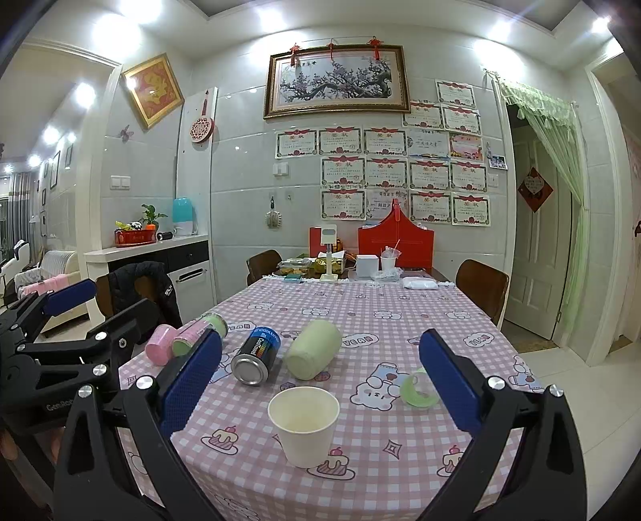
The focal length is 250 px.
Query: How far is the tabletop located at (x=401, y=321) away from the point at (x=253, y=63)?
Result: I'd say 197 centimeters.
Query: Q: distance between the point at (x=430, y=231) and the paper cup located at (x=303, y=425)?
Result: Straight line: 117 centimeters.
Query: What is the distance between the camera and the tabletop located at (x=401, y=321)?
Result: Approximately 62 centimeters.
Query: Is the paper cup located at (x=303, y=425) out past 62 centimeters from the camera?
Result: No.
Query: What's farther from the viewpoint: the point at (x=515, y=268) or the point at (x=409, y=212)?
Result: The point at (x=515, y=268) is further away.
